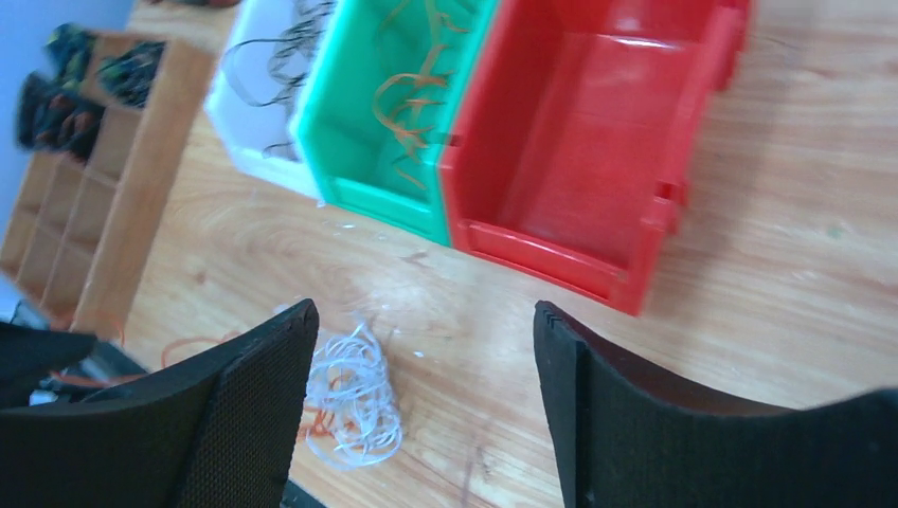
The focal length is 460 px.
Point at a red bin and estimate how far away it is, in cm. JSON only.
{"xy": [599, 73], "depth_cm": 29.8}
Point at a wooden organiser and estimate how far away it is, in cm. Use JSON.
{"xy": [85, 217], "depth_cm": 53.8}
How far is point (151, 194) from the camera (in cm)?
51.0
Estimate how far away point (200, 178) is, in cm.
50.0
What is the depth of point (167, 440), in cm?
6.7
